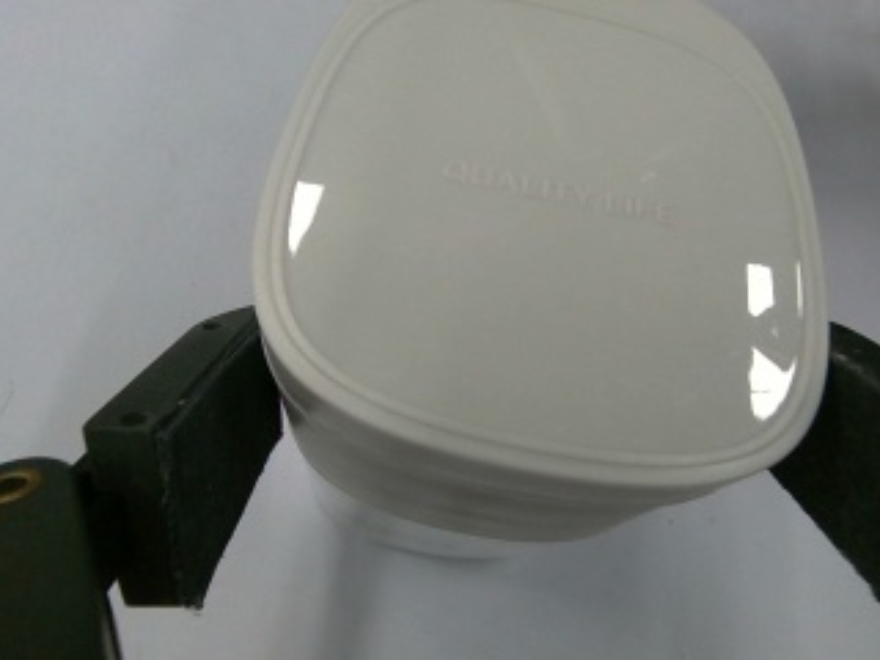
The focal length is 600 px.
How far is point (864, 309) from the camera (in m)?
0.220
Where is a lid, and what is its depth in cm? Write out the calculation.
Pixel: (537, 254)
Edge pixels: (259, 242), (815, 242)
Size in the image = 815 − 259 = 556 px
Real size ≈ 6.5 cm
Distance = focal length × real size ÷ size in the image = 600 × 6.5 ÷ 556 = 7.0 cm
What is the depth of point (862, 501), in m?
0.073
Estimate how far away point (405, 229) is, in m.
0.066
